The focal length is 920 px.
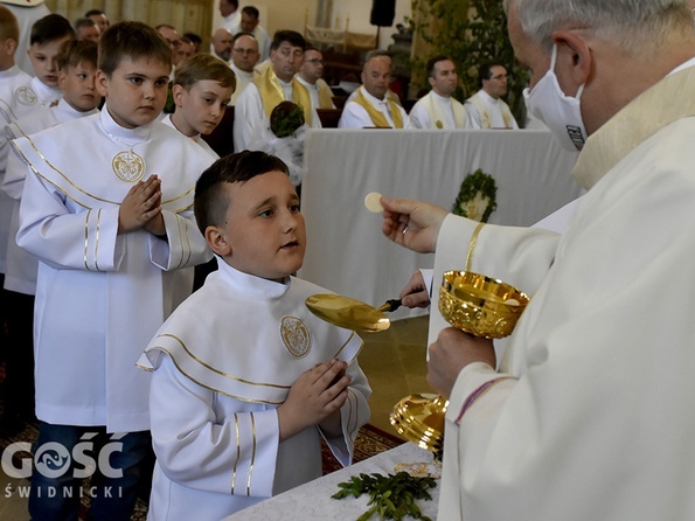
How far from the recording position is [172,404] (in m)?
2.04

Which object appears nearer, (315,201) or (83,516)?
(83,516)

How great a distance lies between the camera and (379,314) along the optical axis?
191 centimetres

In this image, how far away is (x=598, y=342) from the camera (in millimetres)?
1147

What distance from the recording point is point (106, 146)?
2.93 m

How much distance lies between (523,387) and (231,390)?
1006 mm

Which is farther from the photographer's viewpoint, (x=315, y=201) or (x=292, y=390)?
(x=315, y=201)

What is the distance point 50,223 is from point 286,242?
994mm

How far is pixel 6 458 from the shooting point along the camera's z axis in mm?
3607

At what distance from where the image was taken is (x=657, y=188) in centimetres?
118

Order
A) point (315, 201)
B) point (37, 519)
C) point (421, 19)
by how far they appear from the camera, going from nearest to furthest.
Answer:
point (37, 519)
point (315, 201)
point (421, 19)

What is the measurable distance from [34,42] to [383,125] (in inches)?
157

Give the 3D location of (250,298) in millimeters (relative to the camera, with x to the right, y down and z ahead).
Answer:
(-234, 92, 2210)

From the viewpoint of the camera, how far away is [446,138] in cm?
591

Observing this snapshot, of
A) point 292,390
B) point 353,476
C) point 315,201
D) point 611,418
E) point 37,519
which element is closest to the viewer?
point 611,418

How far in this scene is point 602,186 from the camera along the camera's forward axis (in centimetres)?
129

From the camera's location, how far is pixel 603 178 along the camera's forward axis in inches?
51.7

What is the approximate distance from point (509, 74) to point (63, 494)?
8561 millimetres

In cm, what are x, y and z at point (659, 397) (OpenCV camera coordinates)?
(39, 17, 115)

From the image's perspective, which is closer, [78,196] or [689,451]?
[689,451]

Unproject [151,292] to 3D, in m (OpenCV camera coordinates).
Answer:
(-0.62, 0.10, 2.90)

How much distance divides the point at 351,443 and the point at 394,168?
3.44m

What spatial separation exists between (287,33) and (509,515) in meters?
7.04
